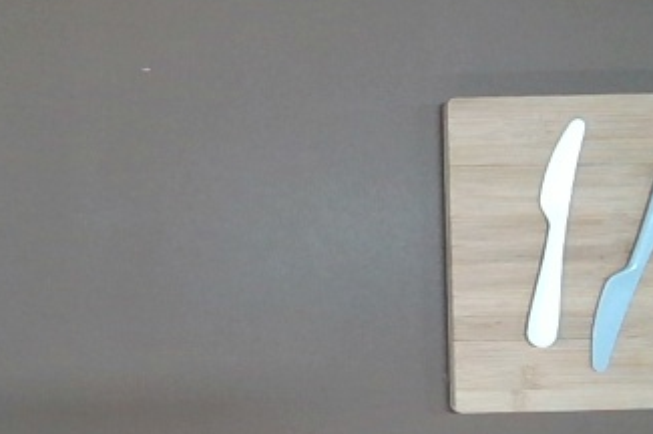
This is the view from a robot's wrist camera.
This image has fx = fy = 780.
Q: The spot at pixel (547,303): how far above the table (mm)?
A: 19 mm
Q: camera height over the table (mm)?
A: 597 mm
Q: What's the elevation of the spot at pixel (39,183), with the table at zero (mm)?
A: 0 mm
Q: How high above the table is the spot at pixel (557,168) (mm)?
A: 16 mm
